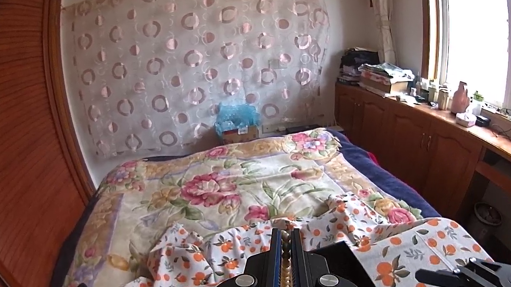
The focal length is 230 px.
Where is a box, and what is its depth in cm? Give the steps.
Location: (245, 133)
Opposite edges: (221, 139), (258, 131)
Size in the image = √((258 - 221)² + (139 - 131)²) = 38 px
Physical size ≈ 30.4 cm
Depth = focal length · physical size / size in the image = 230 · 30.4 / 38 = 184.0 cm
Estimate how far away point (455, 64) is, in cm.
133.6
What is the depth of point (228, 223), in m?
0.810
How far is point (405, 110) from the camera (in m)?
1.397
